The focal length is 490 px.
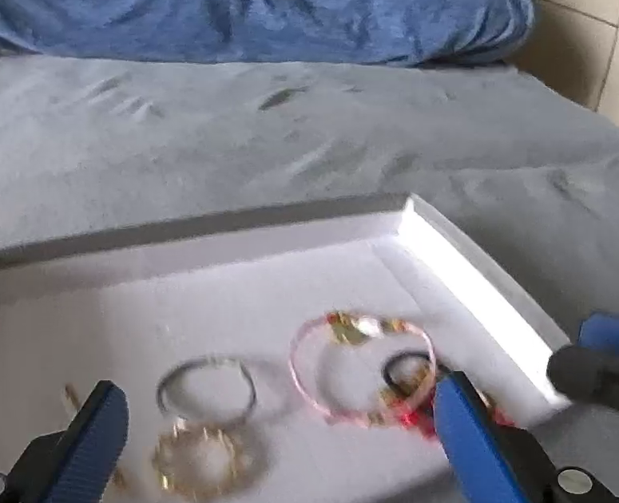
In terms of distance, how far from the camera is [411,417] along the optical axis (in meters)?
0.224

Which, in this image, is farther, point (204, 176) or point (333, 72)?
point (333, 72)

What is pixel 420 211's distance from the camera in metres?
0.338

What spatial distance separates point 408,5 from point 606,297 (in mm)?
732

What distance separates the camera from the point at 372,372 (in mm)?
250

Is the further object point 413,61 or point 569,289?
point 413,61

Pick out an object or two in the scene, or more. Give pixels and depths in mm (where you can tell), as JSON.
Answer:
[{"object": "silver bangle", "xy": [205, 388]}, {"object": "shallow white tray", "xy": [475, 263], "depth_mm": 298}, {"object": "pink cord bracelet", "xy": [347, 370]}]

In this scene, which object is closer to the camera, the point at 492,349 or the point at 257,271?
the point at 492,349

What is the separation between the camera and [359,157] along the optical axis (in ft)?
1.590

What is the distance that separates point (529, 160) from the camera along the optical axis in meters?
0.557

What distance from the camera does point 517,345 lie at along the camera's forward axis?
266 millimetres

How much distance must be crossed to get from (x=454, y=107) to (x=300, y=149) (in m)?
0.323

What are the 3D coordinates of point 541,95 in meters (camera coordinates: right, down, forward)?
(0.456, -0.304, 0.851)

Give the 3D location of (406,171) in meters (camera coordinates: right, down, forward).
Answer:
(0.095, -0.078, 0.472)

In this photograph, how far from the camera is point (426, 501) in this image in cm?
19.2

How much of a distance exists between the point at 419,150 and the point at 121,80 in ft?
1.391

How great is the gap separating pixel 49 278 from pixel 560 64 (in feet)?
5.612

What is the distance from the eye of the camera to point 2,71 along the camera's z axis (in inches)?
24.98
